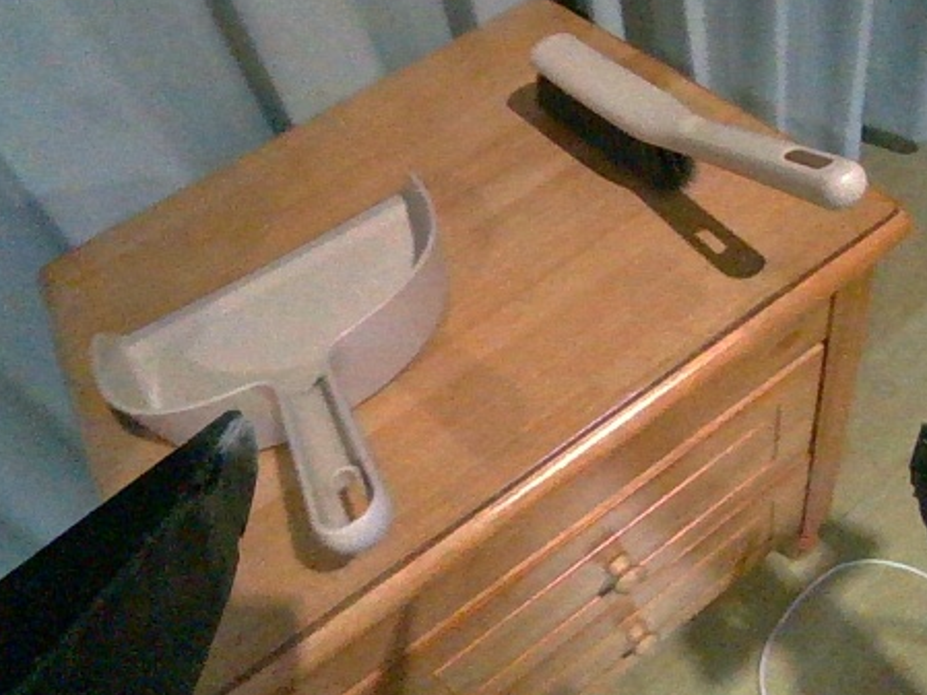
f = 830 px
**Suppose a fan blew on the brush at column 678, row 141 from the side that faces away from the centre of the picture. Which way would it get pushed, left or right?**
Left

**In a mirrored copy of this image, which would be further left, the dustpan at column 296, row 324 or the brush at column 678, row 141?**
The brush

